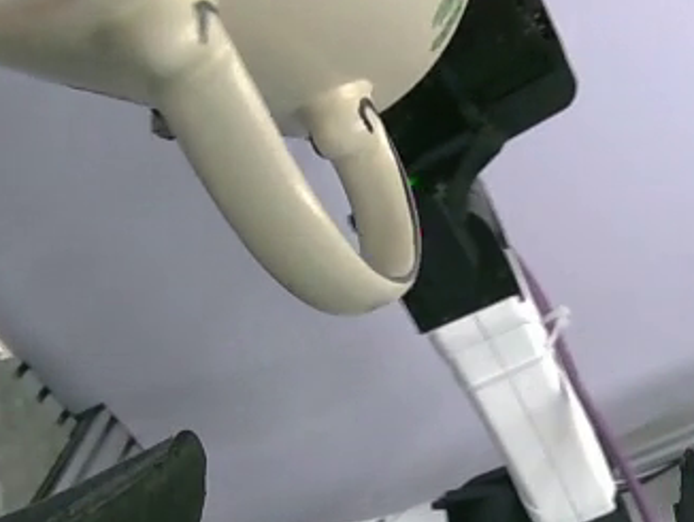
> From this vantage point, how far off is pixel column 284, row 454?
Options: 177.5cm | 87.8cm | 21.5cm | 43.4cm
87.8cm
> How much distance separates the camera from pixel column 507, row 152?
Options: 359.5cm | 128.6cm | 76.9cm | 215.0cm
76.9cm
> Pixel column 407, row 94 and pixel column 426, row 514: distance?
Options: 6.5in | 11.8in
11.8in
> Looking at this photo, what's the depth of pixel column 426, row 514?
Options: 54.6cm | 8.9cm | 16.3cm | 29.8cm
54.6cm
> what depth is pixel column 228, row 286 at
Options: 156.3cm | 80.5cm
80.5cm
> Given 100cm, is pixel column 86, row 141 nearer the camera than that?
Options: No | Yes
Yes
